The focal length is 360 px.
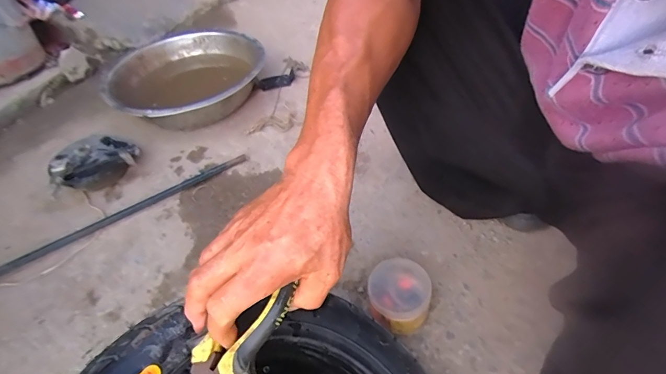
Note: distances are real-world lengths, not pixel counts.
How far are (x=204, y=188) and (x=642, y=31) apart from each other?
0.684 meters

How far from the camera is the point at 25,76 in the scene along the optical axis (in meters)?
1.172

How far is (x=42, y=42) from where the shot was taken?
1.240 meters

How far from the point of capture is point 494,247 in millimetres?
579

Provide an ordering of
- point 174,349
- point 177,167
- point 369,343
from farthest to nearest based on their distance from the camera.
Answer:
point 177,167 → point 369,343 → point 174,349

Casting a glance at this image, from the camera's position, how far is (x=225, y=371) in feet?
0.902

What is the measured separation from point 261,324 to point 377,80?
0.743 feet

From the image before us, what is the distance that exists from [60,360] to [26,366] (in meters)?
0.046

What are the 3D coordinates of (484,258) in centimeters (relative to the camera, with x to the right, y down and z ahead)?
(23.8, 11.3, 57.0)

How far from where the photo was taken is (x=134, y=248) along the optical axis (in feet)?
2.122

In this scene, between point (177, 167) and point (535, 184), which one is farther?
point (177, 167)

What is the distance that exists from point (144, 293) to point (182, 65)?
0.686 metres

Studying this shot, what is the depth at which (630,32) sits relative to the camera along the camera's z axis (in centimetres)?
18.9

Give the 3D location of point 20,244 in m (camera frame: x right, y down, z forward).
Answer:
(-0.570, 0.106, 0.663)

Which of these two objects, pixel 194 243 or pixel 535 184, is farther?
pixel 194 243

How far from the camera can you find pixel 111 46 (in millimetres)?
1291

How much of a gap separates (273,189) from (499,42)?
274mm

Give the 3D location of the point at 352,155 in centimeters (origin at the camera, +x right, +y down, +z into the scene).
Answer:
(1.5, -2.5, 28.8)

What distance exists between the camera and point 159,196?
2.359 ft

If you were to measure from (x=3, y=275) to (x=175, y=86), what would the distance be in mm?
571

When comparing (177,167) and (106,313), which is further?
(177,167)

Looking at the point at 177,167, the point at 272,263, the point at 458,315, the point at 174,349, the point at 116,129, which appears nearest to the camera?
the point at 272,263

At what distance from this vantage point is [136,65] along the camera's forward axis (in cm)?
96.3
